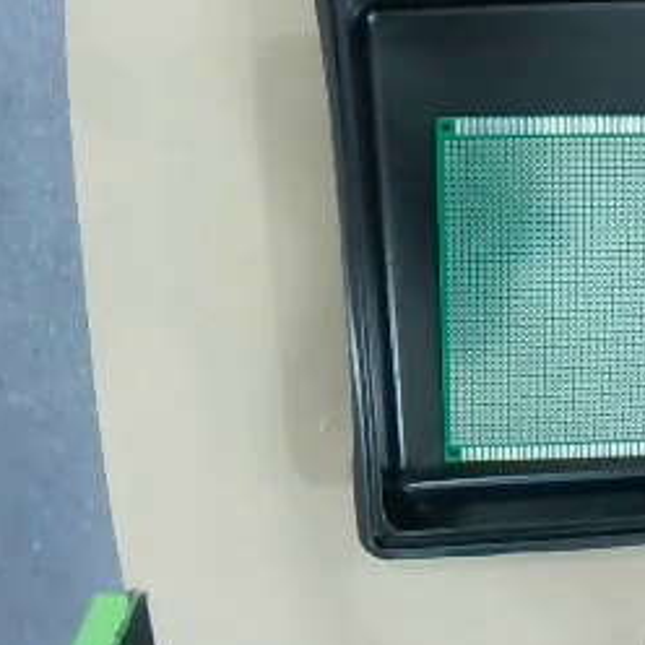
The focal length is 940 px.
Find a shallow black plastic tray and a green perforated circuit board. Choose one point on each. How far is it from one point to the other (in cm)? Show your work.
Shallow black plastic tray: at (643, 32), depth ≈ 28.4 cm
Green perforated circuit board: at (555, 204), depth ≈ 30.1 cm
Offset across the image ≈ 6.0 cm
Depth offset = 30.1 - 28.4 = 1.7 cm
Distance = √(offset across the image² + depth offset²) = √(6.0² + 1.7²) = 6.2 cm
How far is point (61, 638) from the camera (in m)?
1.408
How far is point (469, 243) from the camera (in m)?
0.306
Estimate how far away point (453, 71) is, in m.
0.290
